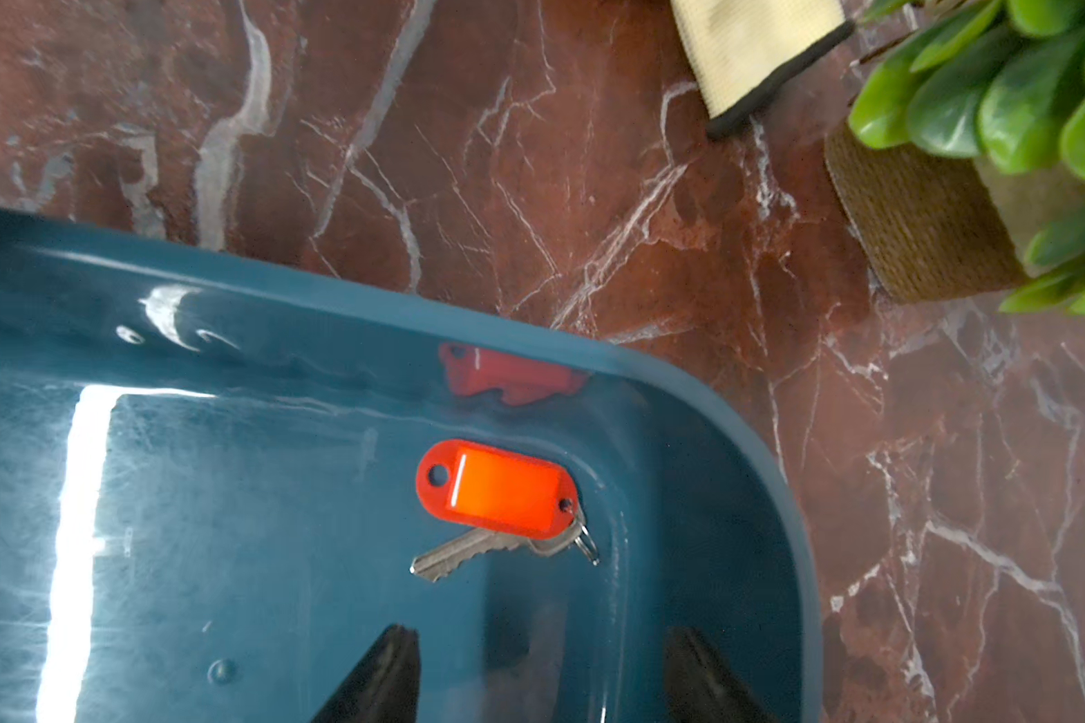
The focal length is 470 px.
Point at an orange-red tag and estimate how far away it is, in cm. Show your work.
Pixel: (482, 486)
Edge pixels: (417, 472), (575, 506)
Size in the image = sqrt((575 - 417)^2 + (506 - 472)^2) = 162 px
Actual size: about 4.9 cm
Depth = focal length * actual size / size in the image = 470 * 4.9 / 162 = 14.2 cm
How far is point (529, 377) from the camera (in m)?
0.098
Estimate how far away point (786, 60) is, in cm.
17.4
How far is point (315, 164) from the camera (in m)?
0.142
